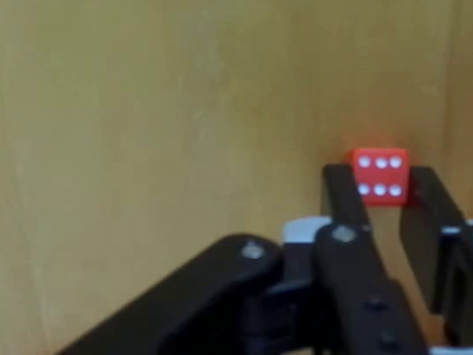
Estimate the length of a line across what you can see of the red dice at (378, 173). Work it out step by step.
Actual size ≈ 1.6 cm
Edge pixels: (378, 148), (378, 206)
Size in pixels = 206 − 148 = 58 px
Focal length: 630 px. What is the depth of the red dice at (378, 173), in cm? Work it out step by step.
Distance = focal length × actual size ÷ size in pixels = 630 × 1.6 ÷ 58 = 17.4 cm
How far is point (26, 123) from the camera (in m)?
0.181
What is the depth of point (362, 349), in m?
0.087
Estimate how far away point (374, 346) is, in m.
0.087
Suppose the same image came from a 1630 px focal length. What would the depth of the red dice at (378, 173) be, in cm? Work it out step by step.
Distance = focal length × actual size ÷ size in pixels = 1630 × 1.6 ÷ 58 = 45.0 cm
